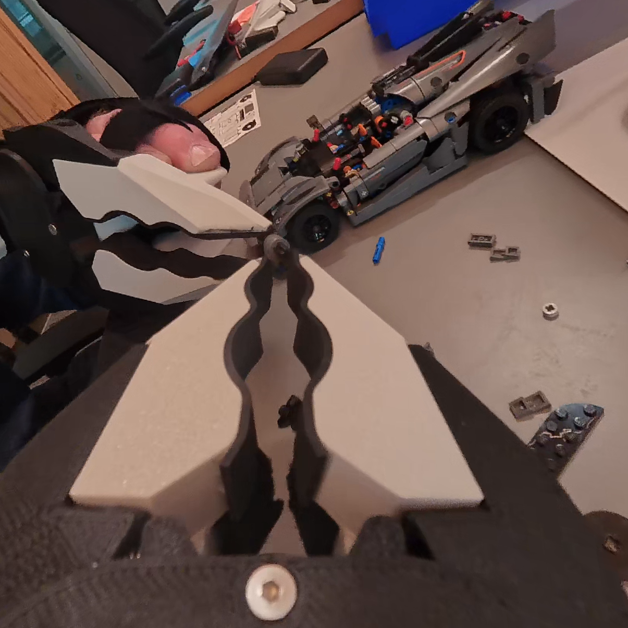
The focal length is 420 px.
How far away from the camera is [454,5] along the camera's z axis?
509mm

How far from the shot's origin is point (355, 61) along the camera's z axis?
583 millimetres

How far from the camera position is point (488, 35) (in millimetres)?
328

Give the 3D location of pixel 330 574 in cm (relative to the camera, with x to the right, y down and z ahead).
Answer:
(0.1, 3.1, 5.2)

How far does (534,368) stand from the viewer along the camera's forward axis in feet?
0.765

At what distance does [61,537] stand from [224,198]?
4.85 inches

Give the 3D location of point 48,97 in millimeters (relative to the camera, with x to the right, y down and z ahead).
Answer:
(-461, -375, 671)

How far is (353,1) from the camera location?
67.9 cm

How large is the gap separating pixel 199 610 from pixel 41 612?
1.8 centimetres

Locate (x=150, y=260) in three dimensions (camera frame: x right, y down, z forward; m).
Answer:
(-0.077, -0.025, 0.187)

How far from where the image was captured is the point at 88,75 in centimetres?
387.5

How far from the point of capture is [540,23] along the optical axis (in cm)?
30.3

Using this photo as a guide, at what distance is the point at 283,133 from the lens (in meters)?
0.549

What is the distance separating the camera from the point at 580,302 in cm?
24.5
